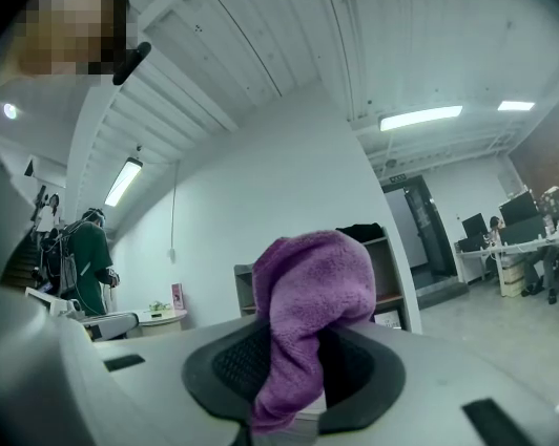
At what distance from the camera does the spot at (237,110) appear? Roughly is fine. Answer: 1.5 m.
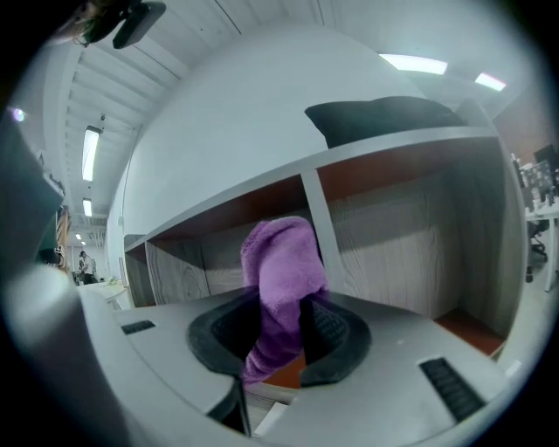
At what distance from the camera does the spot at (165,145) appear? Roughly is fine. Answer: 0.5 m.
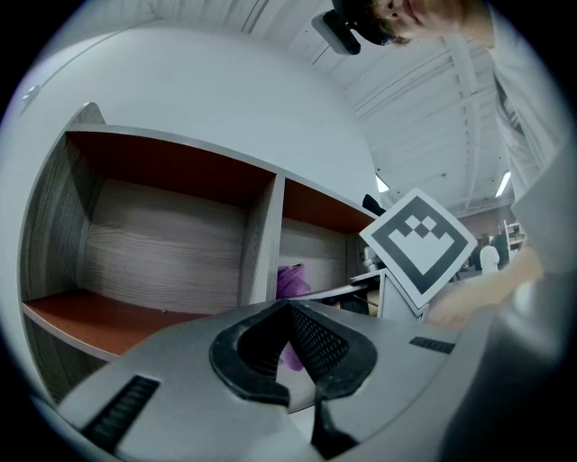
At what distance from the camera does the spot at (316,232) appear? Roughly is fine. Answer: 0.4 m.
